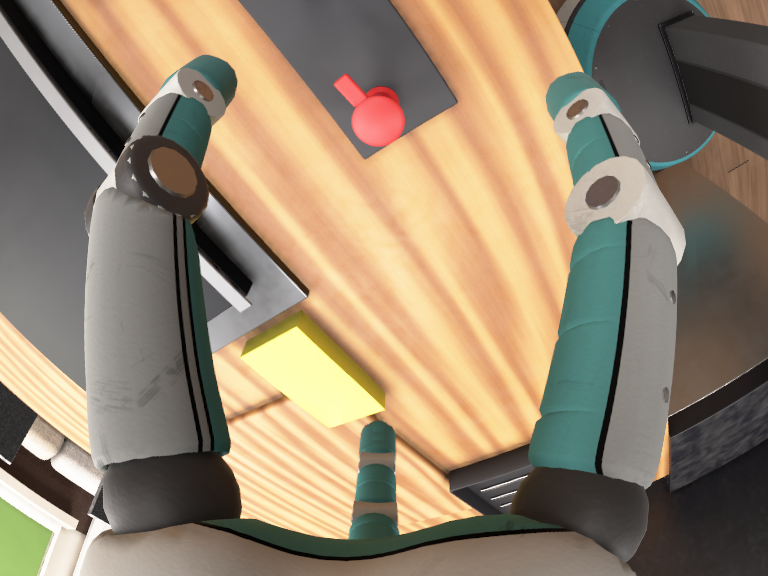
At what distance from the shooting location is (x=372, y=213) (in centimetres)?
38.7

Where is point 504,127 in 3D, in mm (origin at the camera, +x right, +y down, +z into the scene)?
(109, -146, 330)

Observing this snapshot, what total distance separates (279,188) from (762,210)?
2067mm

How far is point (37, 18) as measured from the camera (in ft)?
0.76

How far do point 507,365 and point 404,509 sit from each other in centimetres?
47.0

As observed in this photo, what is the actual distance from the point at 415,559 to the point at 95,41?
1.514 feet

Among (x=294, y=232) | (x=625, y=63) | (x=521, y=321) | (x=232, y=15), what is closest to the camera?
(x=232, y=15)

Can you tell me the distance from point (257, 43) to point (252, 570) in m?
0.36

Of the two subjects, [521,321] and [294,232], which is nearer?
[294,232]

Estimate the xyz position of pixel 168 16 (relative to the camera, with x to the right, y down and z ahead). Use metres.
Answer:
(-0.195, -0.246, 0.265)

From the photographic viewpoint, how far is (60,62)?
10.42 inches

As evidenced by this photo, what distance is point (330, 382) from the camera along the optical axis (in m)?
0.49

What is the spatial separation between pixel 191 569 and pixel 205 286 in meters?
0.41

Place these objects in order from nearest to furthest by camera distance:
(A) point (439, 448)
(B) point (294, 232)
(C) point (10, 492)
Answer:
(B) point (294, 232), (A) point (439, 448), (C) point (10, 492)

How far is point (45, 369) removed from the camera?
57.9 cm

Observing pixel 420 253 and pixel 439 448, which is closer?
pixel 420 253

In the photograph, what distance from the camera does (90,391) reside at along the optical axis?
40 mm

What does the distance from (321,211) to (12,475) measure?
6.870 ft

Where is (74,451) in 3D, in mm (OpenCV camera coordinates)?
(-1381, 730, 1295)

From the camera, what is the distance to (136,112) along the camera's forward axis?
0.31 meters

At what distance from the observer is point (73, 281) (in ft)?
1.32

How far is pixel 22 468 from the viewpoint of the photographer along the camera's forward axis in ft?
3.97

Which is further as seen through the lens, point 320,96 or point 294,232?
point 294,232
